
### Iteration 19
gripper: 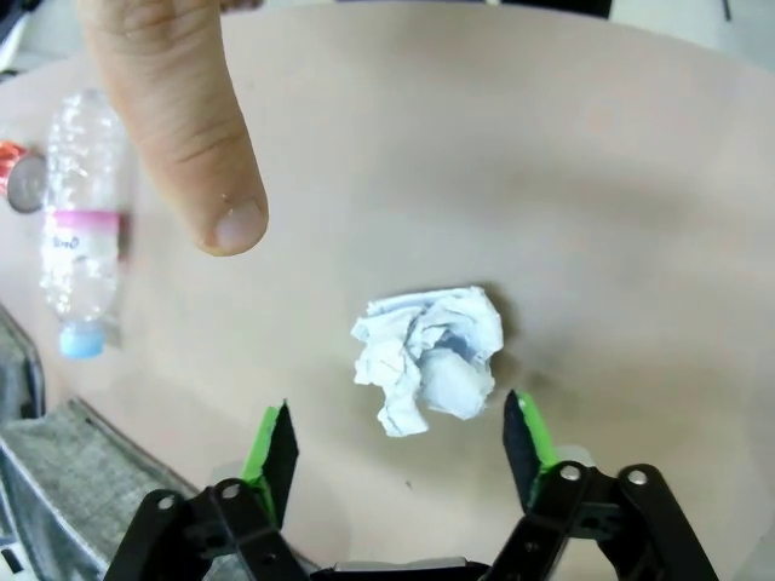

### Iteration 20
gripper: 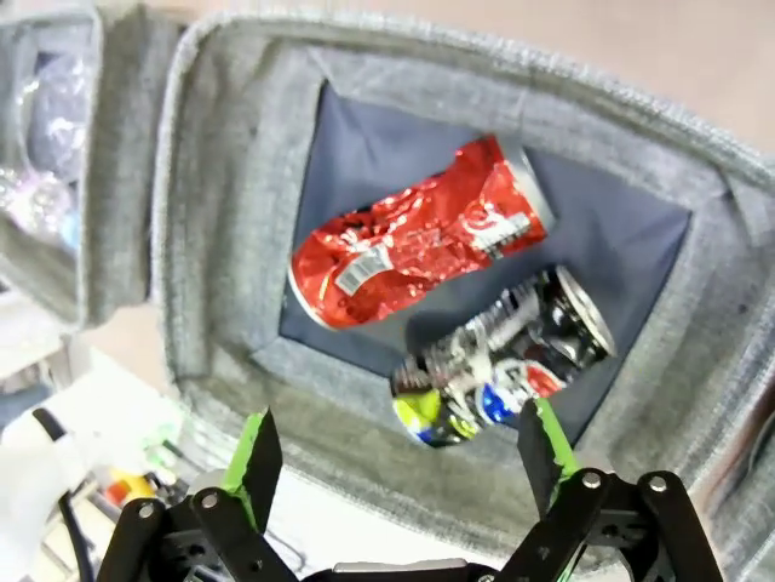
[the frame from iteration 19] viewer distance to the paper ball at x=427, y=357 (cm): 14.9
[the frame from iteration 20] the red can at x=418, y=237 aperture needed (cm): 4.7
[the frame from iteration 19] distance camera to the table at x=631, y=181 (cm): 13.7
